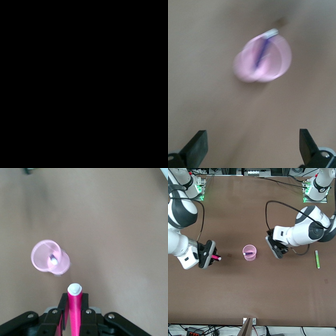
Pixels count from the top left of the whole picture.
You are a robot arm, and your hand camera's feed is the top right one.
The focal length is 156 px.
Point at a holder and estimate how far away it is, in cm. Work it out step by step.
Pixel: (272, 62)
Opposite edges: (251, 40), (273, 79)
Size in pixels = √((273 − 251)² + (79 − 40)²) = 45 px
True size ≈ 11.7 cm
Depth = focal length × true size ÷ size in pixels = 156 × 11.7 ÷ 45 = 40.6 cm
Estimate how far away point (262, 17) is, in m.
0.412
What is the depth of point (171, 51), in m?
0.326
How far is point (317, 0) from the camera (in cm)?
49.2
